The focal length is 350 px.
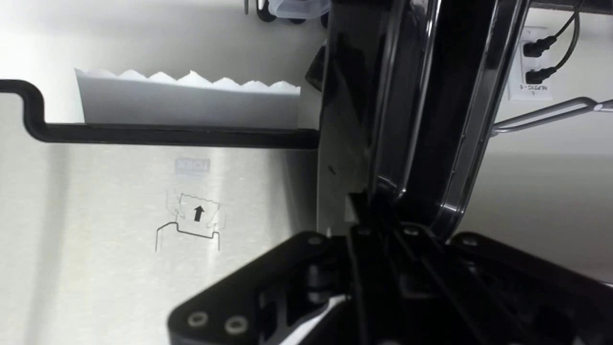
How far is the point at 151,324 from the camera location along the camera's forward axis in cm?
24.2

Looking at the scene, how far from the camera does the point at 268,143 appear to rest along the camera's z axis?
258mm

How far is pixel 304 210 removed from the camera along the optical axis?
0.855ft

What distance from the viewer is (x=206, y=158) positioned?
0.832 ft

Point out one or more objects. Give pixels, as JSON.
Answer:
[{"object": "lunchbox", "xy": [436, 105]}]

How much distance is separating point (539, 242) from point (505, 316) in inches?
18.79

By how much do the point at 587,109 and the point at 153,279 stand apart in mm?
306

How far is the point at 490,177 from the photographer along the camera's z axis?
47.1cm

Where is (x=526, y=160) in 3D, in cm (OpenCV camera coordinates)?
(30.1, -2.0, 48.0)

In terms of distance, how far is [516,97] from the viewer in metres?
0.48

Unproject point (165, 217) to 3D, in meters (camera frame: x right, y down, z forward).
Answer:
(-0.099, 0.030, 0.248)

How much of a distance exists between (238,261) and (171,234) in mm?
51

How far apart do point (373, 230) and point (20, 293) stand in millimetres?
246

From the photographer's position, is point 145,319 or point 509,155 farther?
point 509,155

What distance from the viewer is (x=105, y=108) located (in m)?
0.32

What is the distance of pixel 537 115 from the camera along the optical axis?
260 millimetres

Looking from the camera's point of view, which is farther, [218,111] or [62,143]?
[218,111]

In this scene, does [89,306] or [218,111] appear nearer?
[89,306]
